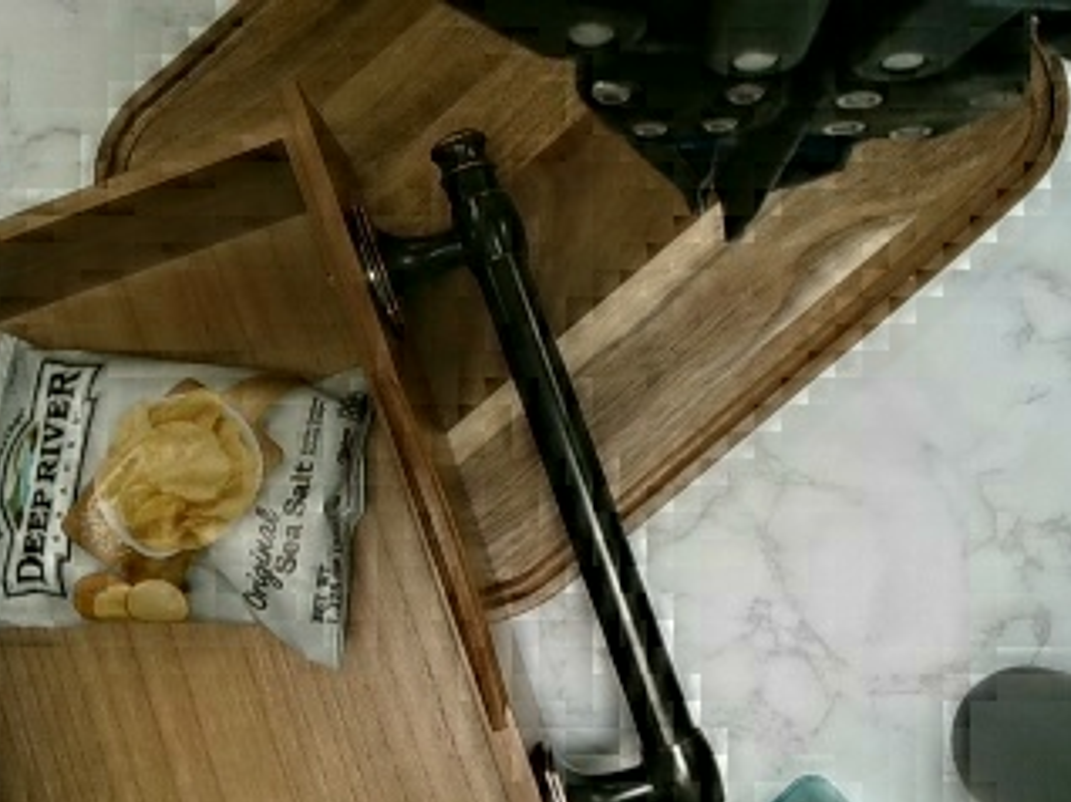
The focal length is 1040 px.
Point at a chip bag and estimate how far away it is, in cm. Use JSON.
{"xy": [159, 507], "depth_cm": 42.4}
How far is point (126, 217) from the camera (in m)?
0.42
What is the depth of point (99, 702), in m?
0.46
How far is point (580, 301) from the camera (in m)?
0.48
